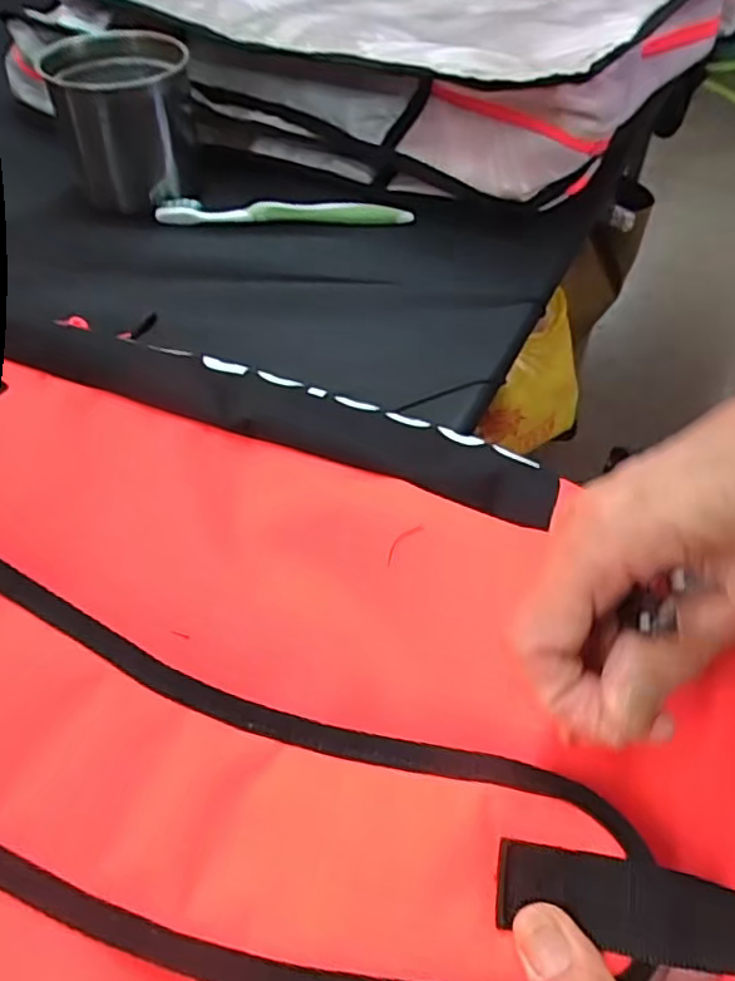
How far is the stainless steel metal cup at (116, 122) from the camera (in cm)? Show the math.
Edges: (120, 29), (120, 215)
Actual size parallel to the image plane ≈ 13.7 cm
Size in the image = 215 - 29 = 186 px
Focal length ≈ 700 px
Distance = focal length × actual size / size in the image = 700 × 13.7 / 186 = 51.6 cm
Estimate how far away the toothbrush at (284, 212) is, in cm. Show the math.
Edges: (153, 212), (411, 212)
Actual size parallel to the image plane ≈ 19.2 cm
Size in the image = 411 - 153 = 258 px
Distance = focal length × actual size / size in the image = 700 × 19.2 / 258 = 52.1 cm
